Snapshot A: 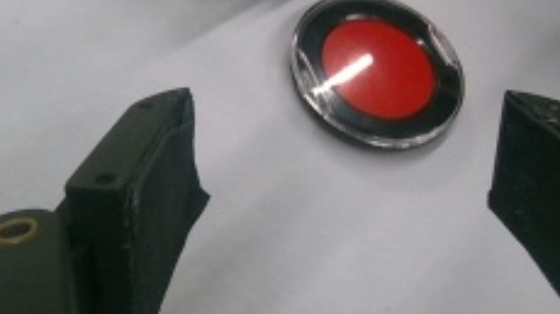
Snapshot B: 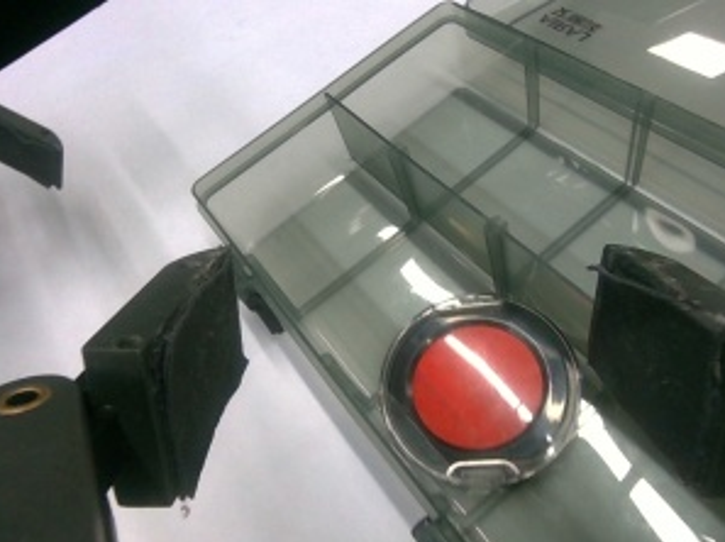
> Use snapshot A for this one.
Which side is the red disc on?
right
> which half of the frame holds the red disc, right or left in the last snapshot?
right
